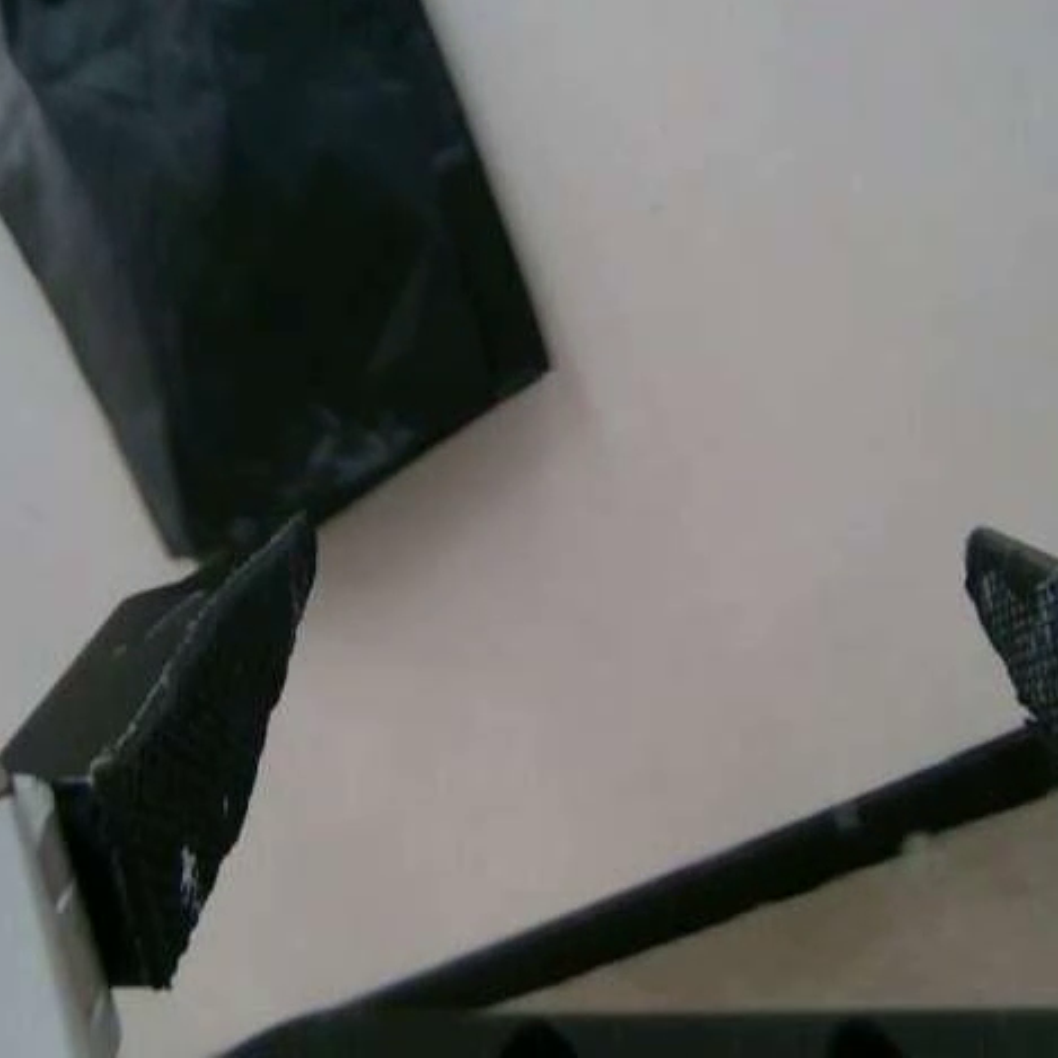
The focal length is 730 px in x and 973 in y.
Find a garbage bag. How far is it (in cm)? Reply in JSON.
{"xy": [231, 172], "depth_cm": 41.0}
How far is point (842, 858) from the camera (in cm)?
57.1
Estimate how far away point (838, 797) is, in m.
0.563
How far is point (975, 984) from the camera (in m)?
0.490
